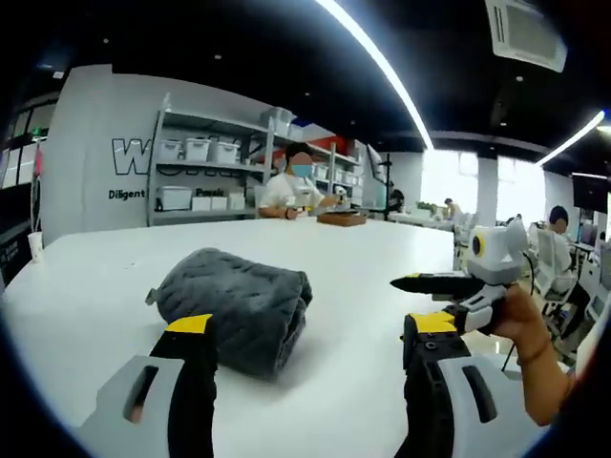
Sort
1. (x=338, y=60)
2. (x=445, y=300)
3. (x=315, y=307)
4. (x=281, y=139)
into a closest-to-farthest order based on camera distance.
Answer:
1. (x=445, y=300)
2. (x=315, y=307)
3. (x=338, y=60)
4. (x=281, y=139)

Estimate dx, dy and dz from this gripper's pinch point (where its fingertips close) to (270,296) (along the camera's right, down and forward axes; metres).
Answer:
(-0.034, 0.014, 0.059)

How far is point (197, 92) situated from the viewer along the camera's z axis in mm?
2100

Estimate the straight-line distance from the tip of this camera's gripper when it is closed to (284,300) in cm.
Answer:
6.0

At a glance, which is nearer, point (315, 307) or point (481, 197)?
point (315, 307)

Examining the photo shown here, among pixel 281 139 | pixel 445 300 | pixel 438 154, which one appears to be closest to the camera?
pixel 445 300

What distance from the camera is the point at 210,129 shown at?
7.656 ft

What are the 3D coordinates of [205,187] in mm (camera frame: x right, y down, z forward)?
(-1489, -596, 2599)

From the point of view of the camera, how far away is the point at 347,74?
8.092ft

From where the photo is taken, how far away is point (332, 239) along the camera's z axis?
890mm

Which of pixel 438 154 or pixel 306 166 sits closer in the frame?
pixel 306 166

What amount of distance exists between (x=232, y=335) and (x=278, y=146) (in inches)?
135.42

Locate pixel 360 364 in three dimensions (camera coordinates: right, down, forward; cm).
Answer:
(5.9, 15.7, 19.0)

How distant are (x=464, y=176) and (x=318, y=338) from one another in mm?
6158

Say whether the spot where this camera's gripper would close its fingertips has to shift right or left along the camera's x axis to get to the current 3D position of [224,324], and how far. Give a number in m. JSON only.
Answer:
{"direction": "left", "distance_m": 0.078}

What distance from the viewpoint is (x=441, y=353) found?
63mm

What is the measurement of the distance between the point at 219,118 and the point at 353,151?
3.697 metres

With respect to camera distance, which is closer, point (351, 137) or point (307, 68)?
point (307, 68)

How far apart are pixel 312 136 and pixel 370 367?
4627 millimetres

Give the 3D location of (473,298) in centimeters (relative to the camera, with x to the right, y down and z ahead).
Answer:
(17.4, 7.4, 15.4)

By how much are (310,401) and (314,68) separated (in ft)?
11.070

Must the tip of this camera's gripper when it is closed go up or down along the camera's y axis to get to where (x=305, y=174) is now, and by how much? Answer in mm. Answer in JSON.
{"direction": "up", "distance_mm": 532}

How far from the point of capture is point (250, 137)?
2.924 metres

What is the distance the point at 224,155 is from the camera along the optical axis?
2.131 metres

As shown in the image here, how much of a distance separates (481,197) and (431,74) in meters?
3.803

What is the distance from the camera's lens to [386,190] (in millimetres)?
2121

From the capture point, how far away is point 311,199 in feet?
5.540
